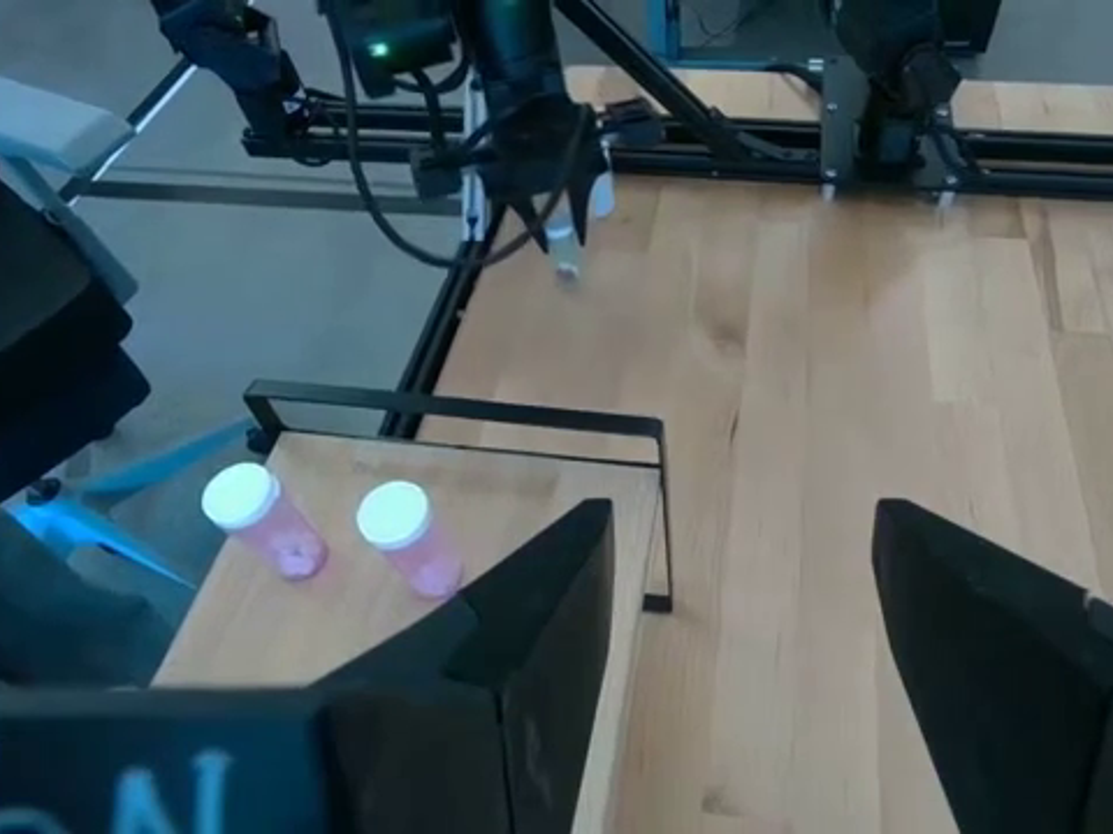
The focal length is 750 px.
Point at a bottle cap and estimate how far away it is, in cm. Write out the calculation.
Pixel: (395, 513)
Edges: (358, 516), (430, 516)
Apparent size = 430 - 358 = 72 px
Actual size: about 2.7 cm
Distance = focal length * actual size / apparent size = 750 * 2.7 / 72 = 28.1 cm
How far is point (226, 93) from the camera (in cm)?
238.3
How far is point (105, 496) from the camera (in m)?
1.376
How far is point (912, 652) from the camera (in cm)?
9.3
